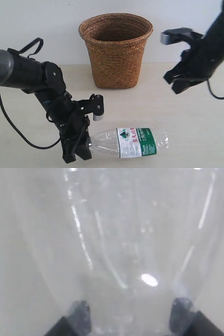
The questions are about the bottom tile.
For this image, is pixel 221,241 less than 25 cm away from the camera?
Yes
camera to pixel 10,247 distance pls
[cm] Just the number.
14.6
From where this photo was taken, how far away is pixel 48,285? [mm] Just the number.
148
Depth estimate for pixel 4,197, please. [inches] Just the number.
5.7
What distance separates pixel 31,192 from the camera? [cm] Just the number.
14.7
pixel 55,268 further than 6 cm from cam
Yes
